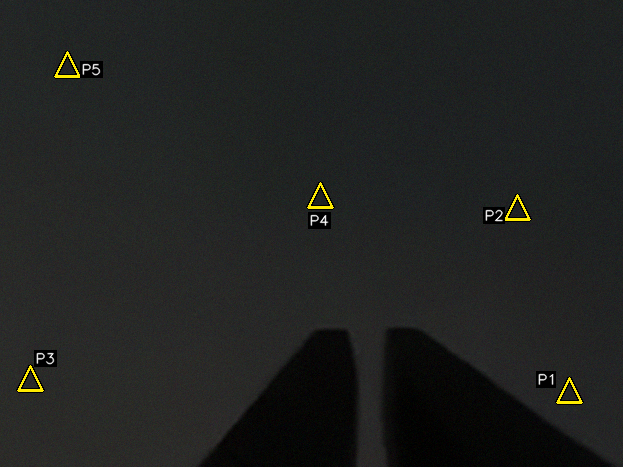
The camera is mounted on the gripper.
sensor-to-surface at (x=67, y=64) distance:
12 cm
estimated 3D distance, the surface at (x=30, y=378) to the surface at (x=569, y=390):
8 cm
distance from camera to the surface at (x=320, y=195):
13 cm
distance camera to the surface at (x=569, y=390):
14 cm
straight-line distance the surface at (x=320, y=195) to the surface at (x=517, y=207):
3 cm
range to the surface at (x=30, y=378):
14 cm
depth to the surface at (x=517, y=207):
13 cm
